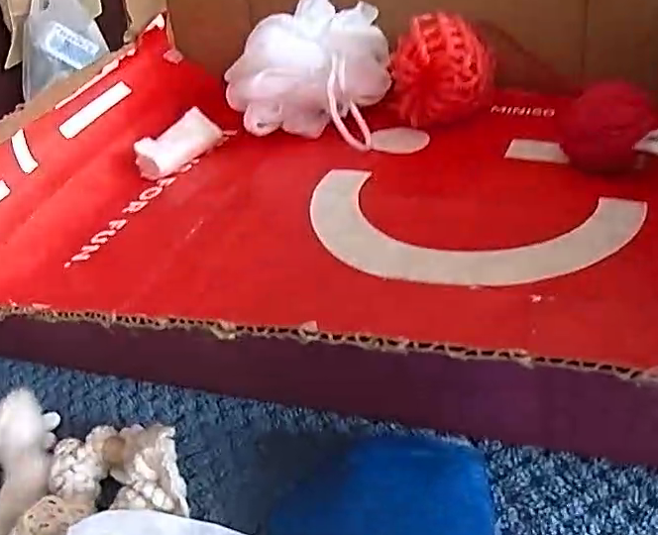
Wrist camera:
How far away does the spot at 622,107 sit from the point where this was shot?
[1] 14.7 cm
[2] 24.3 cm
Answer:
[2]
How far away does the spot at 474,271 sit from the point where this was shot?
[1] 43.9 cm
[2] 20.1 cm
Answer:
[2]
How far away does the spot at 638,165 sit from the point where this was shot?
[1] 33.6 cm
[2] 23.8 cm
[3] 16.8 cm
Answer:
[2]
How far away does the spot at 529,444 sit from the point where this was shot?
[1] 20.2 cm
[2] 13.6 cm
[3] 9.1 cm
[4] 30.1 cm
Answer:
[2]
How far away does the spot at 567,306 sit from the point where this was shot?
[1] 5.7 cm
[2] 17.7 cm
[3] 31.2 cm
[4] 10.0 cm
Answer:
[2]
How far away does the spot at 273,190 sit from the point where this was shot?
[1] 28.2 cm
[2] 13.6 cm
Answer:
[1]
